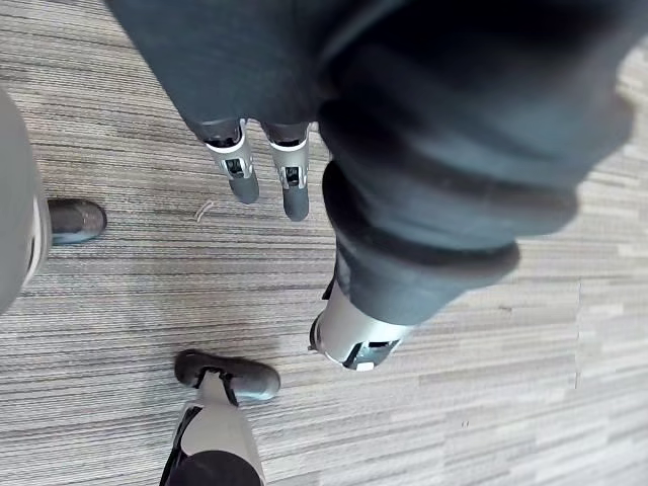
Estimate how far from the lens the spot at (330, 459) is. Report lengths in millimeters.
~629 mm
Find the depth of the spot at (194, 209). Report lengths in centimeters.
~51.8 cm
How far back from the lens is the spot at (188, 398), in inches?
~20.9 in
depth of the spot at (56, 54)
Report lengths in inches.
~17.2 in
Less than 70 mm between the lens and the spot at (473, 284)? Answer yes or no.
no
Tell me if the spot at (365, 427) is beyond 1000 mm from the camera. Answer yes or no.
no
